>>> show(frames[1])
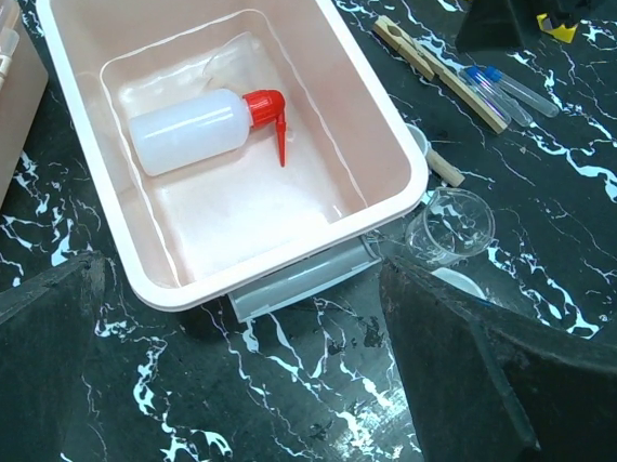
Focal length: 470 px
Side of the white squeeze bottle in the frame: left.
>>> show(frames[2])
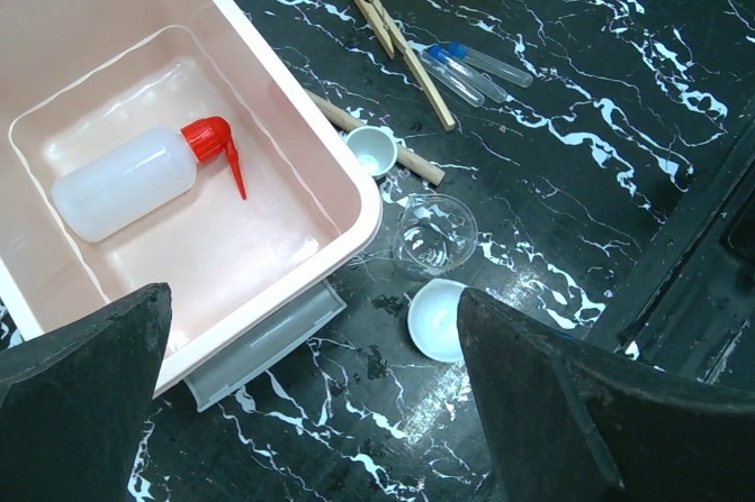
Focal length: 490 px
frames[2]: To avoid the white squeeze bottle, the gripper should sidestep right.
